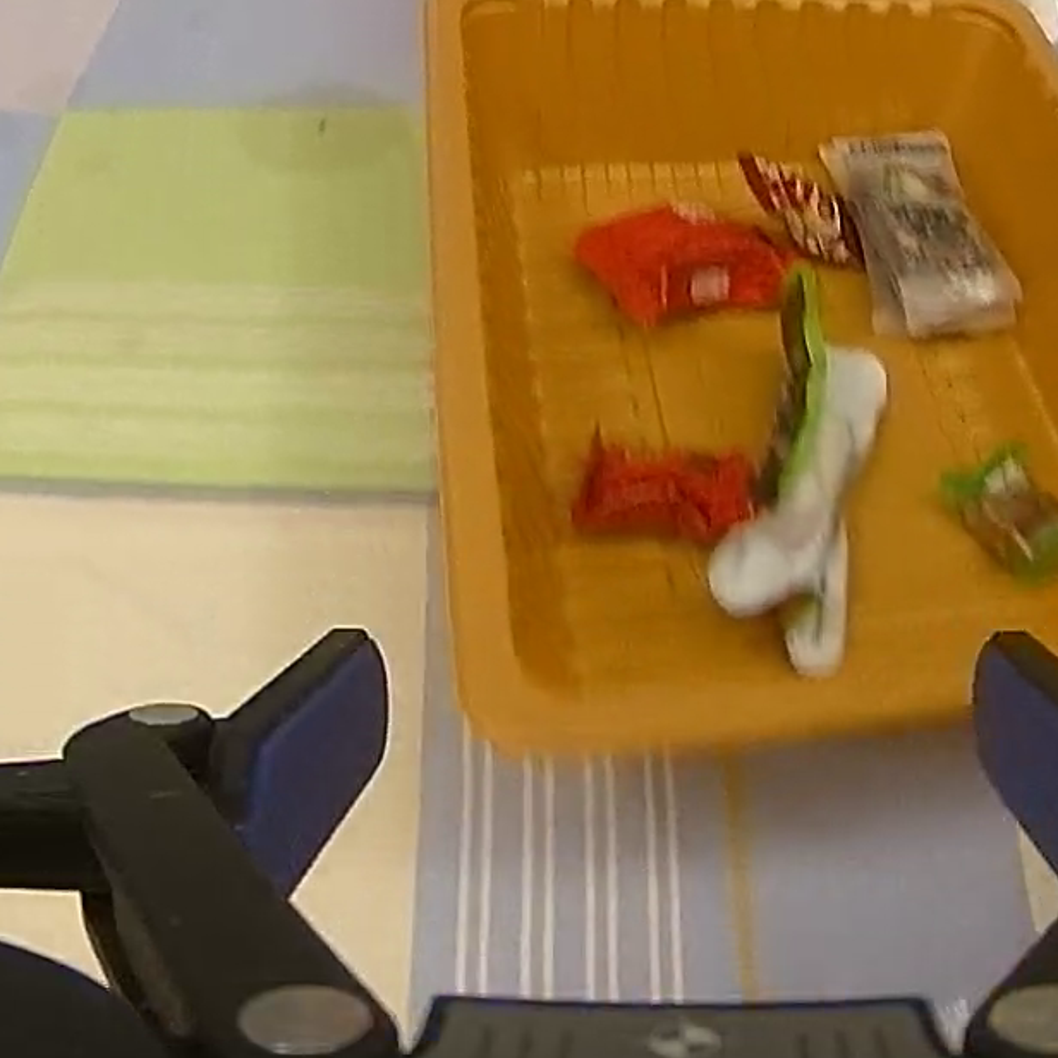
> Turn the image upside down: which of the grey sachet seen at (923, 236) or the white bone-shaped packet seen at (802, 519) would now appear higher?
The white bone-shaped packet.
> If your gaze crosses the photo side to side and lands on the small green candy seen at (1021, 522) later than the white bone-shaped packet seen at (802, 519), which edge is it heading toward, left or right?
Right.
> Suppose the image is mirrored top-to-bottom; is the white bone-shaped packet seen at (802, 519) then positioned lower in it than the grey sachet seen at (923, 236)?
No.
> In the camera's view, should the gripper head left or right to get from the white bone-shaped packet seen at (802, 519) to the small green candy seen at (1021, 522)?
Right.
